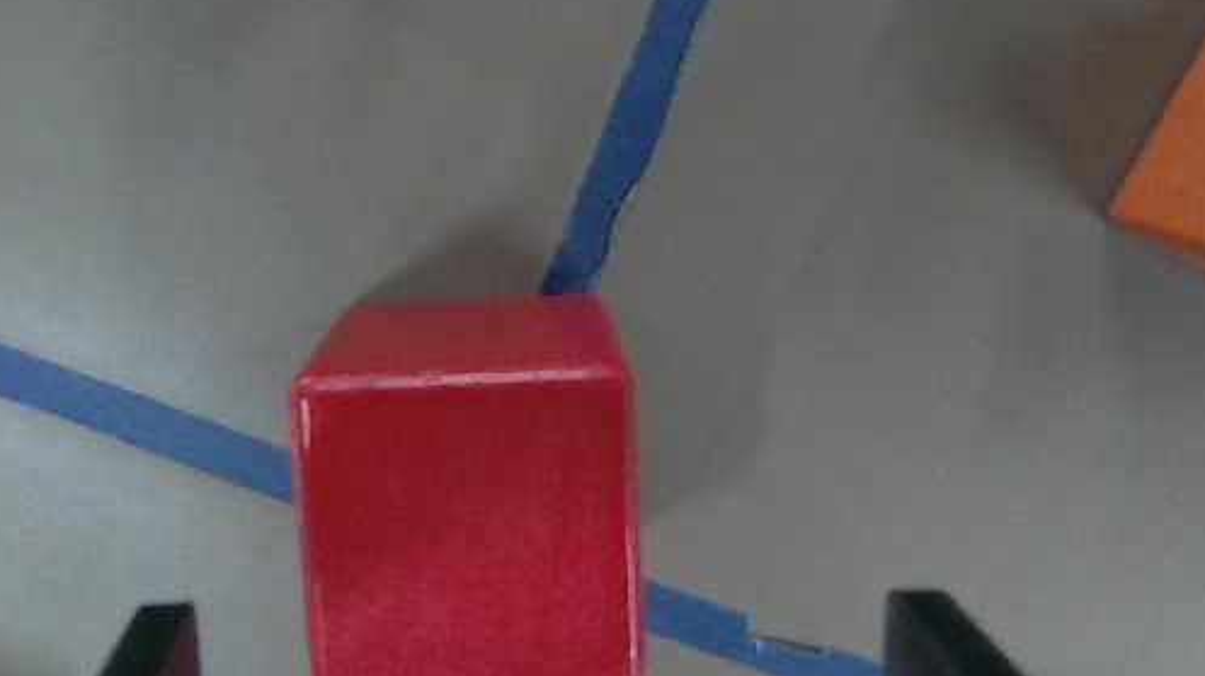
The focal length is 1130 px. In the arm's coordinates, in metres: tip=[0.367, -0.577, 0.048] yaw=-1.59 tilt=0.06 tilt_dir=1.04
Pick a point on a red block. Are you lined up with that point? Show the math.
Red block: pixel (464, 432)
Where the gripper would land: (533, 618)
Gap right in the image ≈ -0.010 m
Gap up in the image ≈ 0.027 m
Image right, in the arm's axes = (cos(yaw), sin(yaw)) = (cos(-1.59), sin(-1.59)) = (-0.019, -1.000)
Image up, in the arm's axes = (-sin(yaw), cos(yaw)) = (1.000, -0.019)
Move = gap right × image right + gap up × image up = -0.010 × (-0.019, -1.000) + 0.027 × (1.000, -0.019) = (0.027, 0.009) m
Target = tip + move = (0.367, -0.577) + (0.027, 0.009) = (0.394, -0.568) m
Length of the move = √(0.027² + 0.009²) = 0.028 m
Lined up (within 0.02 m)? 0.028 ≥ 0.02, so no
